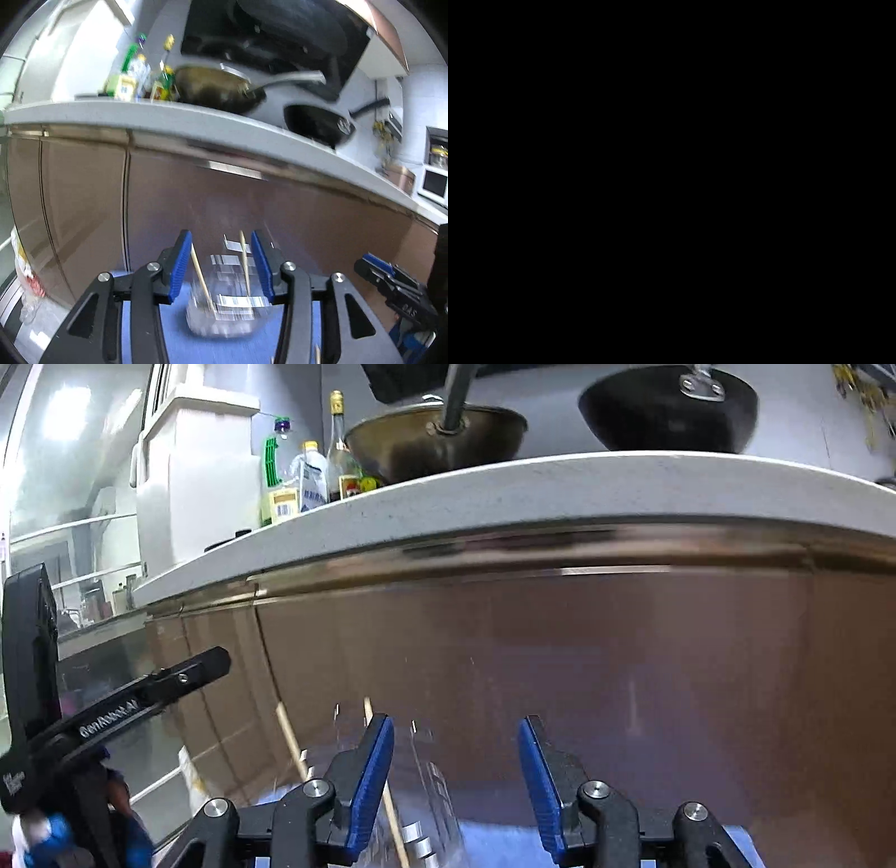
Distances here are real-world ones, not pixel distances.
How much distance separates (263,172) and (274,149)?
4.1cm

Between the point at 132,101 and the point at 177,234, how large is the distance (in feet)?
0.79

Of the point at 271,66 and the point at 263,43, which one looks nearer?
the point at 263,43

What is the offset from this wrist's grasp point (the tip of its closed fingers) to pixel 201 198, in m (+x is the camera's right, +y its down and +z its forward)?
(-0.034, -0.019, 0.151)

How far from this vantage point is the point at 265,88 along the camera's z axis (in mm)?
374

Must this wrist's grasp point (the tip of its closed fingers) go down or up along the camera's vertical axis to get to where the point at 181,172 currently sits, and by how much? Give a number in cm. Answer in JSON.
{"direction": "up", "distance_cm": 5.9}

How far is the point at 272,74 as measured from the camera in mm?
693

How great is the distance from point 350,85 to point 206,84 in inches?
41.76

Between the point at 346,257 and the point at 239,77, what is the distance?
59.6 cm

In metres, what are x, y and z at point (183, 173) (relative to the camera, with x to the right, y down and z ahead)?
(-0.060, -0.023, 0.267)

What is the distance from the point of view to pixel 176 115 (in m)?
0.23

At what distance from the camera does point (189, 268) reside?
0.33 m

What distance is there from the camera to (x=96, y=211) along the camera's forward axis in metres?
0.27

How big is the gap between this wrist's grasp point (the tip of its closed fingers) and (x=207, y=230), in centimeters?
17.6

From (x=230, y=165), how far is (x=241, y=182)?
0.03 meters

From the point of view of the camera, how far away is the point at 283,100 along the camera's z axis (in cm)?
78.0

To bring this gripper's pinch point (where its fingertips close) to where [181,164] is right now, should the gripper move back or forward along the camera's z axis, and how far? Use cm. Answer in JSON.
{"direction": "forward", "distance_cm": 13.1}

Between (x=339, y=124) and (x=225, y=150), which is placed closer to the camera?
(x=225, y=150)

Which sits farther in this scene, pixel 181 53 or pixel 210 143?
pixel 181 53

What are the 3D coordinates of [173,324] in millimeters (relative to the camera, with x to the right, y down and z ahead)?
(-85, 239, 224)

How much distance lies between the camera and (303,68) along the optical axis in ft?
2.10

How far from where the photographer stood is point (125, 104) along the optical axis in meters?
0.22

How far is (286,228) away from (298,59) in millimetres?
805

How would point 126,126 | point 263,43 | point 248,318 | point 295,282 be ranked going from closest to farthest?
point 295,282, point 248,318, point 126,126, point 263,43

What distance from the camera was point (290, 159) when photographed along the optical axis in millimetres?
271

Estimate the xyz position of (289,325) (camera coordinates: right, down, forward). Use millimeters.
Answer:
(24, 50, 44)

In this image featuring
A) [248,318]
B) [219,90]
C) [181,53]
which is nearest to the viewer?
[248,318]
